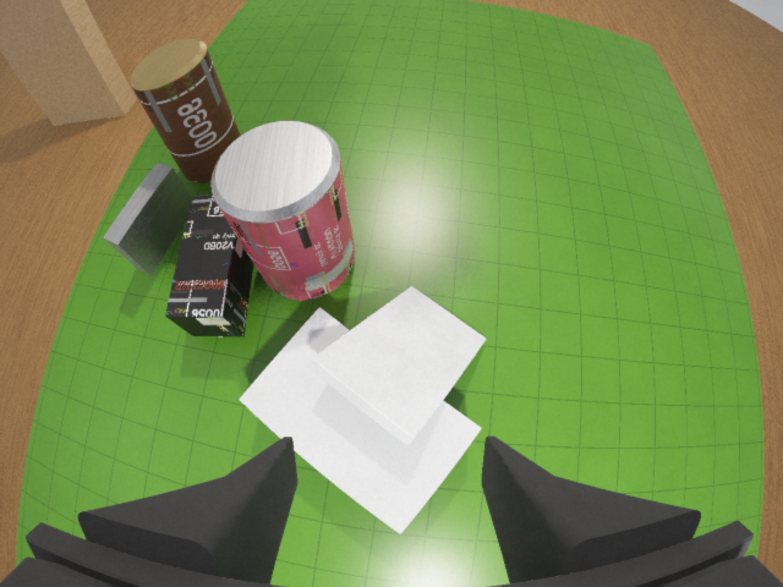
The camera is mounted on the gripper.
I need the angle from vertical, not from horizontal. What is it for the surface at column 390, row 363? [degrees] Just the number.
53
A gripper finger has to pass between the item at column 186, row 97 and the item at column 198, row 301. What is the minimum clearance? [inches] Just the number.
1.9
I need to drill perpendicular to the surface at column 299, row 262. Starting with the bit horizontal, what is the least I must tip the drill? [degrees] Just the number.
0
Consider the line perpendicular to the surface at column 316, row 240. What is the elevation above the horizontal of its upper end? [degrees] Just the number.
0
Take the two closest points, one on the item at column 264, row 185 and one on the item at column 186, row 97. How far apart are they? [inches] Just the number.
3.3
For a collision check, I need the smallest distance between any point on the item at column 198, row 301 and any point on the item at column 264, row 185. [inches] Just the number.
0.2
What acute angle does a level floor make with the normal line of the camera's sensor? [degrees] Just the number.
66
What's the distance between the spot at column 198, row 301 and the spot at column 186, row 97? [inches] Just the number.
6.0
